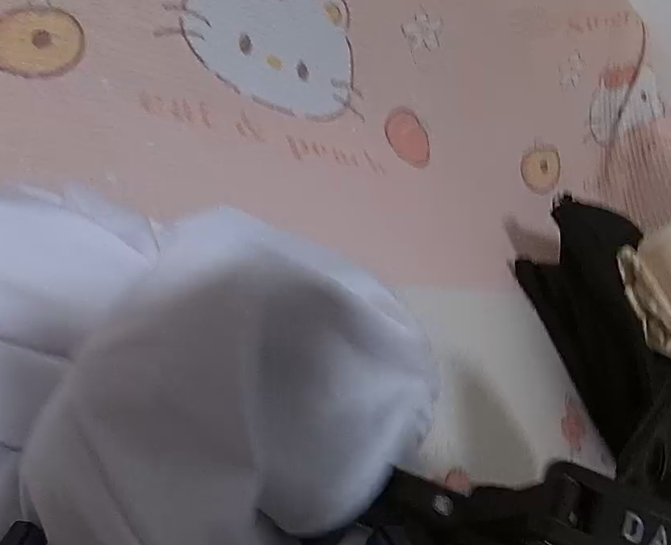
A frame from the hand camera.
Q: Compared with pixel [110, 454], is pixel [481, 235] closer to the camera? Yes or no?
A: No.
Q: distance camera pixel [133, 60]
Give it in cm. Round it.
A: 30
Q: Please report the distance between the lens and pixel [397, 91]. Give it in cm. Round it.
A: 49
